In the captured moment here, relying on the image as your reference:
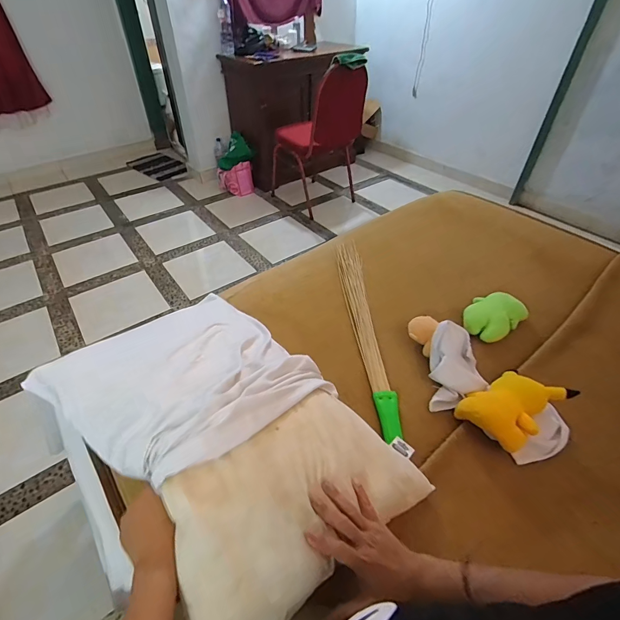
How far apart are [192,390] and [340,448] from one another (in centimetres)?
24.7

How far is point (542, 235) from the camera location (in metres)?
1.105

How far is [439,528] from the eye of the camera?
0.620m

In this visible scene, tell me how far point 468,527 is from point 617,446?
31.7 cm

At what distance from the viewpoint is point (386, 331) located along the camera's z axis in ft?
2.999

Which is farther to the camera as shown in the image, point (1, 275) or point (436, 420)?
point (1, 275)

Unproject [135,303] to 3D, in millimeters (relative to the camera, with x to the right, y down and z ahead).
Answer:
(-1020, -39, 2006)

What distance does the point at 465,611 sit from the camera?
0.897 ft

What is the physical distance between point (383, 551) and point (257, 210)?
8.224 ft

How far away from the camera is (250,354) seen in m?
0.663

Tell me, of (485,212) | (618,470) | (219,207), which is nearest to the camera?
(618,470)

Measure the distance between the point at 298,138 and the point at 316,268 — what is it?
1.569 metres

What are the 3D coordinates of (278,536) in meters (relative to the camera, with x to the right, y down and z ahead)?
(-0.040, 0.274, 0.438)

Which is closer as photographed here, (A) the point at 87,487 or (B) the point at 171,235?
(A) the point at 87,487

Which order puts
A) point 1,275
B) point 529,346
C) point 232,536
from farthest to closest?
point 1,275 > point 529,346 > point 232,536

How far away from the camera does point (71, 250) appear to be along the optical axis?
223.6 centimetres

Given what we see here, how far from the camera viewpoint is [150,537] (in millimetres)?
434

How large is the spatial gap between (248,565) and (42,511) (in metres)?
1.056

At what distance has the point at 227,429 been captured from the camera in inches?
19.36

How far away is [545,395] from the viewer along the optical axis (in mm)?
725

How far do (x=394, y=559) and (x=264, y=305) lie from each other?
63.7 centimetres

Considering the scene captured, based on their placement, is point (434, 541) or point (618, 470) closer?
point (434, 541)

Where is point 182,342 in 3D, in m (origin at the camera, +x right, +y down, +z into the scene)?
(-0.251, 0.063, 0.681)
